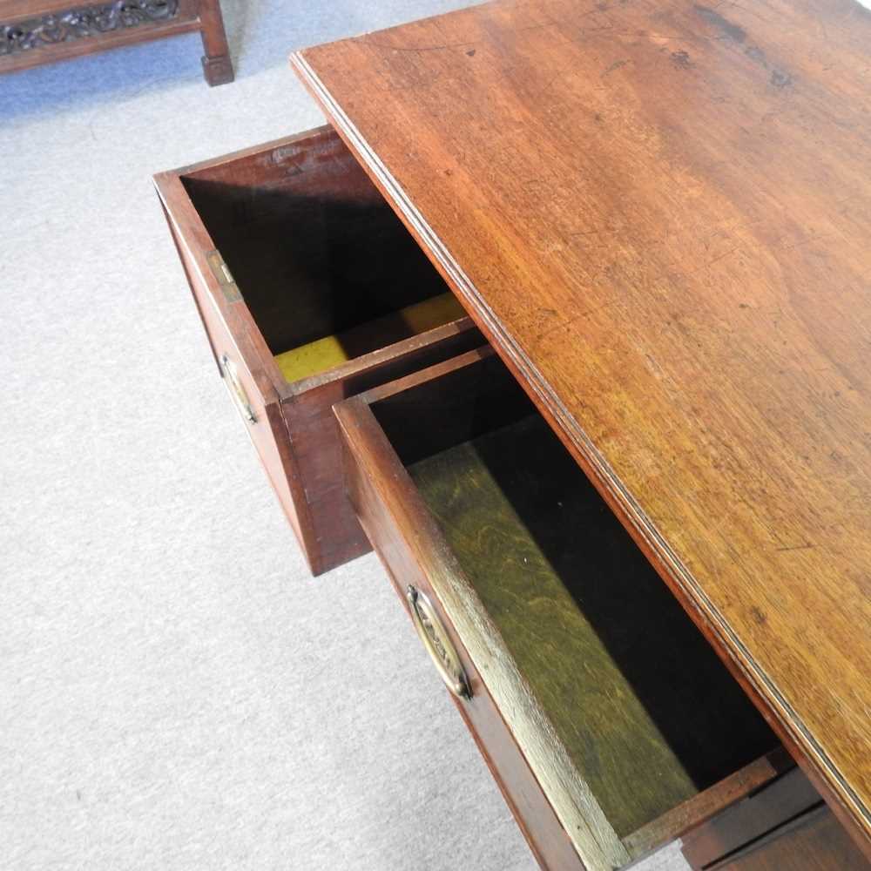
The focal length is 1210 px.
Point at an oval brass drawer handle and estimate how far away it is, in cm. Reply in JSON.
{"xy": [437, 643], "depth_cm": 86.0}
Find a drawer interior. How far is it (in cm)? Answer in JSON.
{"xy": [572, 597], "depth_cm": 88.8}
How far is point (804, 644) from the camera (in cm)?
64.4
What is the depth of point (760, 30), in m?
0.916
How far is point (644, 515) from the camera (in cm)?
68.1
